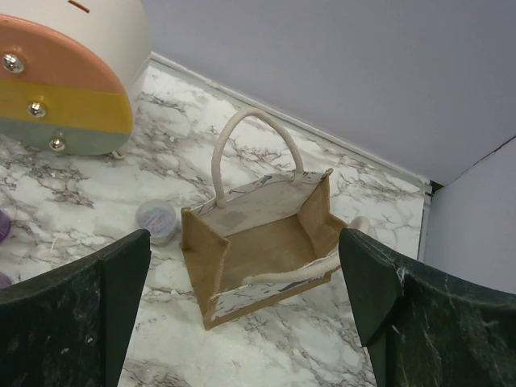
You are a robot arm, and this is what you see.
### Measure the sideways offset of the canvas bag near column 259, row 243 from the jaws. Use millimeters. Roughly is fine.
9mm right

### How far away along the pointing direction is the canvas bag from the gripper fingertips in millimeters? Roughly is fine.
197mm

